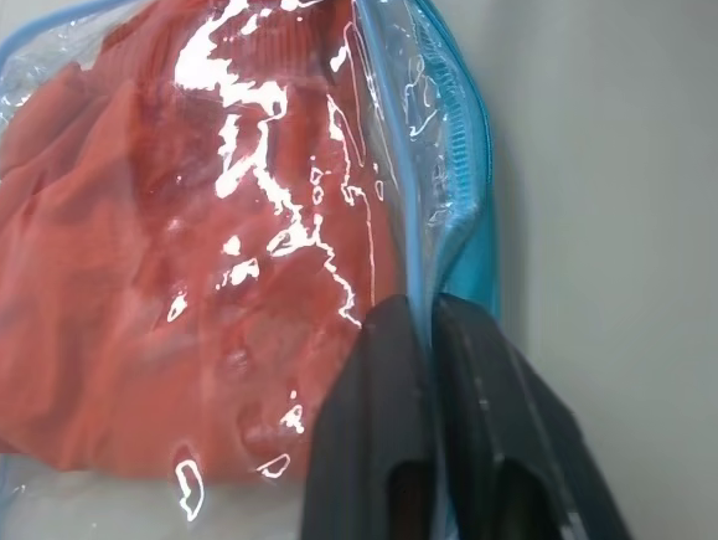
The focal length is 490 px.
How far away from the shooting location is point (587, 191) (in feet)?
0.433

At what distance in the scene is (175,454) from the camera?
0.128 m

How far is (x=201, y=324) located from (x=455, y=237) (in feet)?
0.241

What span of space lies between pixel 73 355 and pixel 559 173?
0.517 ft

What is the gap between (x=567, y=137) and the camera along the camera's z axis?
14.0cm

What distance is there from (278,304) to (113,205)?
0.246ft

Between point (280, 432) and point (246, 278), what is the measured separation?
39mm

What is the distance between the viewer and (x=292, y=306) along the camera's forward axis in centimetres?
12.0

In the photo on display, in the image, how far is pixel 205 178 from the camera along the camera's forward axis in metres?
0.149

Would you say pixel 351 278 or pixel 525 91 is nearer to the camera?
pixel 351 278

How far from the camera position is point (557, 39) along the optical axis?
0.156 metres

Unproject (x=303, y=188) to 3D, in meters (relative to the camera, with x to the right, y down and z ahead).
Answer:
(-0.015, -0.022, 0.129)

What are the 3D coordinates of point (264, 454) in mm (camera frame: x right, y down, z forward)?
(-22, 43, 114)

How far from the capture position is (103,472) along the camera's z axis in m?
0.146

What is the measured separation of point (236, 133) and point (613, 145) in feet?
0.354

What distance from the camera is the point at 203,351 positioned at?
0.130 m

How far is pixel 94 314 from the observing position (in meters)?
0.155

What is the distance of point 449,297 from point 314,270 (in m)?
0.042

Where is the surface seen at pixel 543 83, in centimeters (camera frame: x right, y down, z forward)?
(5.7, -5.8, 15.1)

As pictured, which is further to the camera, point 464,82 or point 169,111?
point 169,111
